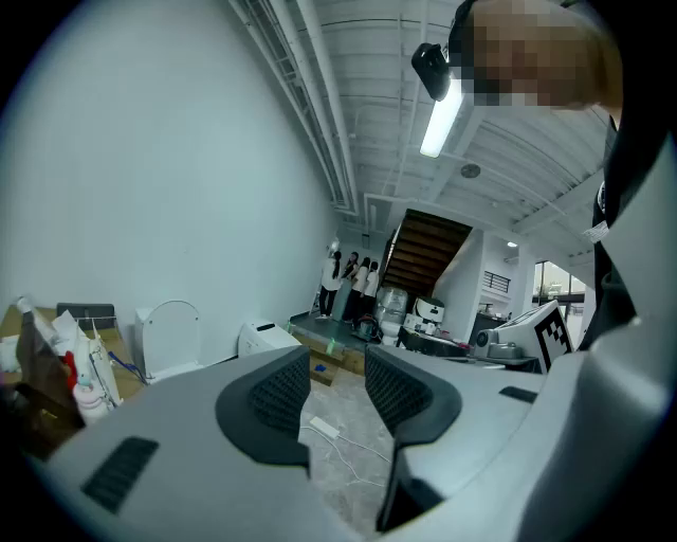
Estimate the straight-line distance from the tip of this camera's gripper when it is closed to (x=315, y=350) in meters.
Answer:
2.216

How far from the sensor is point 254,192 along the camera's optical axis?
119.3cm

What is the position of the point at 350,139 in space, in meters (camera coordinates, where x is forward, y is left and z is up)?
(1.730, -0.175, 1.702)

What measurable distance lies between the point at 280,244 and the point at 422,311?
9.131 feet

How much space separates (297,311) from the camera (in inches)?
107.98

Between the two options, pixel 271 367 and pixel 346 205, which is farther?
pixel 346 205

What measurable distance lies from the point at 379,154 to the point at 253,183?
1.667 m

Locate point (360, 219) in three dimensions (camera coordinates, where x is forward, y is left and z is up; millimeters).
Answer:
(3485, -518, 1147)

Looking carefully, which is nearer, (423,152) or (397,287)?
(423,152)

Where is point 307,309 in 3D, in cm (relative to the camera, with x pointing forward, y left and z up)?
(316.4, 60.4, -79.3)

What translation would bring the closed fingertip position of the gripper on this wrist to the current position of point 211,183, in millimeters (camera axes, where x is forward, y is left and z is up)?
(706, 836, 625)

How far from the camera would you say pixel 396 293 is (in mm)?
3096

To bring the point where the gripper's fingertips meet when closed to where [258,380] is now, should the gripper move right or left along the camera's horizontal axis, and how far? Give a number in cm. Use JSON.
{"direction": "left", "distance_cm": 4.6}

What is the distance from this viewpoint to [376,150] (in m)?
1.809

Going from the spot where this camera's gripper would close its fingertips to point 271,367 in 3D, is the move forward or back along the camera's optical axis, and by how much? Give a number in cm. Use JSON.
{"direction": "back", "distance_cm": 3.2}

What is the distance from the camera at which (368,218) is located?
3.212 meters

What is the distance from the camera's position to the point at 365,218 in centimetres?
321.1

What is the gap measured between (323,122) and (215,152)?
1.036 meters

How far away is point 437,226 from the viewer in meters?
2.711

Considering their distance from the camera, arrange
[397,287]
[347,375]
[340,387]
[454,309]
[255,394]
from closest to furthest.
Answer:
1. [255,394]
2. [340,387]
3. [347,375]
4. [454,309]
5. [397,287]

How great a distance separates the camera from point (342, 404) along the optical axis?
1375mm

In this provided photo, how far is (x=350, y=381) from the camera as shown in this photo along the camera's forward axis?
1.876 metres

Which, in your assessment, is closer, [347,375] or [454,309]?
[347,375]

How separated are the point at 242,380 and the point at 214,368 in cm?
2.1

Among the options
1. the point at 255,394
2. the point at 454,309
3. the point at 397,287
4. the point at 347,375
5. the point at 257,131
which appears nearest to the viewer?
the point at 255,394

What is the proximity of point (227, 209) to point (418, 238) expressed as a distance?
3155 millimetres

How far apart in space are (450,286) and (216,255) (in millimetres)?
3902
